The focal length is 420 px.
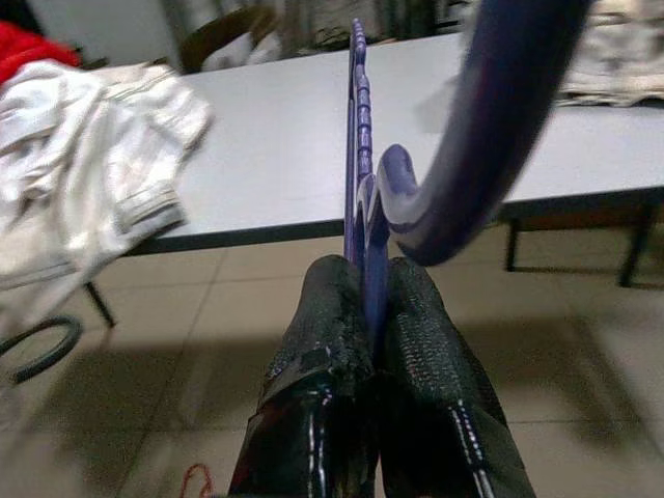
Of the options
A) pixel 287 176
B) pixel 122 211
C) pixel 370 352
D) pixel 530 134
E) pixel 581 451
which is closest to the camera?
pixel 530 134

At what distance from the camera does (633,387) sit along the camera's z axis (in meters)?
0.883

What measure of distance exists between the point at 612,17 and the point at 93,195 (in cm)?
55.1

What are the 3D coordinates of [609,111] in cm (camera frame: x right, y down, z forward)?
(29.4, -13.9, 44.2)

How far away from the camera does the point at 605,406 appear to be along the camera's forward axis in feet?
2.840

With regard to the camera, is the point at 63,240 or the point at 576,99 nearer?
the point at 63,240

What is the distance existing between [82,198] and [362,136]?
0.354 meters

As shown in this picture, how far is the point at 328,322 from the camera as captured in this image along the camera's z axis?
0.066m

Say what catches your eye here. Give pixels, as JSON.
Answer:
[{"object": "purple hanger", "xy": [358, 176]}]

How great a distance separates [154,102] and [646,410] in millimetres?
1044

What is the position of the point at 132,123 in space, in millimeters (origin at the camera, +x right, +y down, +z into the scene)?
(-211, -128, 451)

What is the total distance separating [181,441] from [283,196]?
80.2 cm

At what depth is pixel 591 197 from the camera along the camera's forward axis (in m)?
0.321

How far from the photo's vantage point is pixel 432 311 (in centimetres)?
6.9

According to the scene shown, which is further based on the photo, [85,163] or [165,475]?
[165,475]

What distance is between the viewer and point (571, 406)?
87.7cm

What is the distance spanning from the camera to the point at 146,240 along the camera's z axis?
35.8 cm

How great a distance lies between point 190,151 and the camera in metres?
0.537
